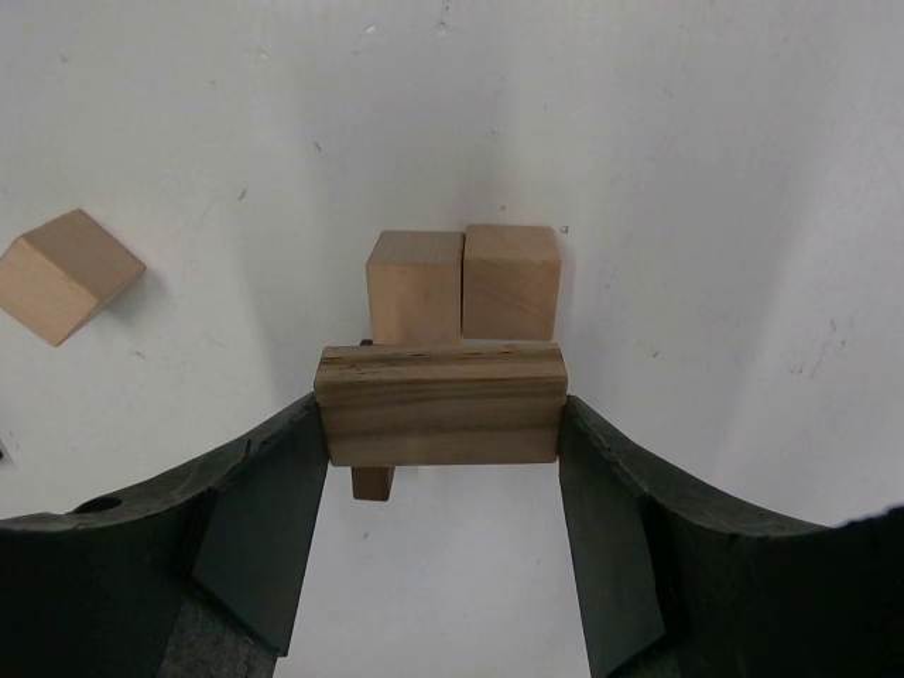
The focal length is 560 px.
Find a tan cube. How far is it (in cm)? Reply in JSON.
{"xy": [67, 267], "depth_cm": 17.7}
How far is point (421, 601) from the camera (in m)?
0.31
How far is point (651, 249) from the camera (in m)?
0.20
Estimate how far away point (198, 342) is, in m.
0.22
